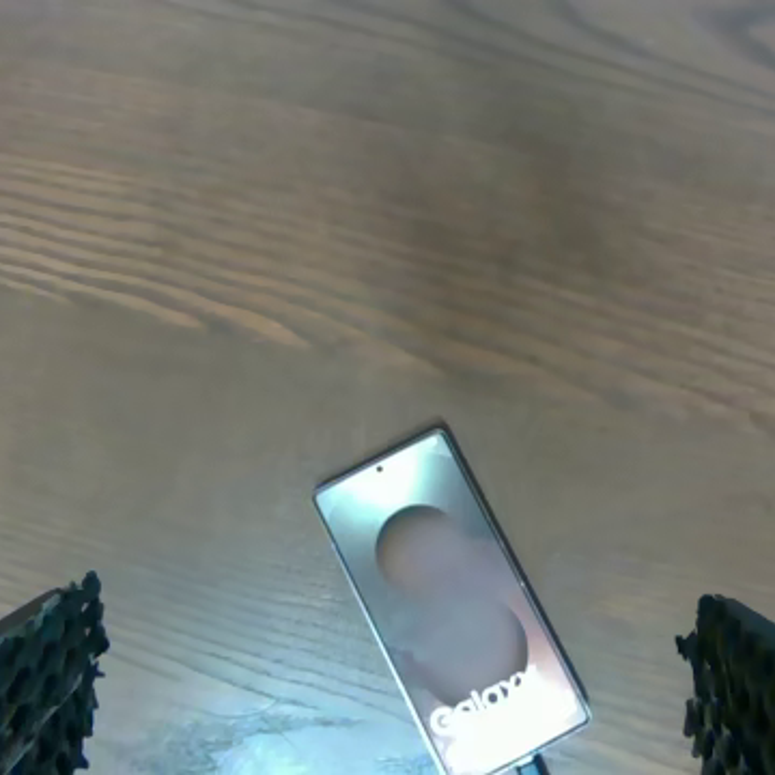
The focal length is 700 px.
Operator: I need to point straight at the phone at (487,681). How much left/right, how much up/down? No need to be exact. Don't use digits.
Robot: Thirty-nine millimetres right / two hundred fifteen millimetres down
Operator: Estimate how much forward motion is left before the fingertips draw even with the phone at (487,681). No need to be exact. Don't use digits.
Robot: One hundred eighty millimetres
